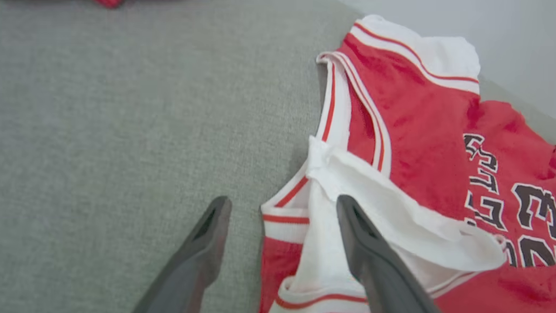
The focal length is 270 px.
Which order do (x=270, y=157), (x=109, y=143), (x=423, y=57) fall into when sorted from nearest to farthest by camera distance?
(x=109, y=143) → (x=270, y=157) → (x=423, y=57)

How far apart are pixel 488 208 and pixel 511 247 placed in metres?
0.03

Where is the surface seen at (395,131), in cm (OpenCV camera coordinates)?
(8.7, -1.8, 19.8)

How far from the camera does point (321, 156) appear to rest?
0.15 metres

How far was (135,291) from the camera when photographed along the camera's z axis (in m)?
0.11

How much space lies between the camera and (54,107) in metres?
0.13

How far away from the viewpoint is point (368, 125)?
0.635ft

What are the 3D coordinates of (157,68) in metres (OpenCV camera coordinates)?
(-0.074, -0.054, 0.164)

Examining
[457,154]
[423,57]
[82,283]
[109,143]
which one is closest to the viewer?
[82,283]

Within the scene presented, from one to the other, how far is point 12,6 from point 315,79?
0.20 metres

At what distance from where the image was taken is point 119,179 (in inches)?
4.84

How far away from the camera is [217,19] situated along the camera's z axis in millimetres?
214

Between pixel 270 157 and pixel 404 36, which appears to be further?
pixel 404 36

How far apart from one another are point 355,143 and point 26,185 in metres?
0.18

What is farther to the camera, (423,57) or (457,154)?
(423,57)

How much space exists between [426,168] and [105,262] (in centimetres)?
19.6

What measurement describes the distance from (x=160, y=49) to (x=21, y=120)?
0.09 metres

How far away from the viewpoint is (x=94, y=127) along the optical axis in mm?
131

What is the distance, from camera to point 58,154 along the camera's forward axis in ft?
0.39

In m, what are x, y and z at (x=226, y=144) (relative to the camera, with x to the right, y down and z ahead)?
(-0.029, -0.007, 0.152)

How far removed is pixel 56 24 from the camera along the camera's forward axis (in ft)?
0.52

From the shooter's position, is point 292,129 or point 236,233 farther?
point 292,129

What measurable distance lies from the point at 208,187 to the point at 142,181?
31 millimetres
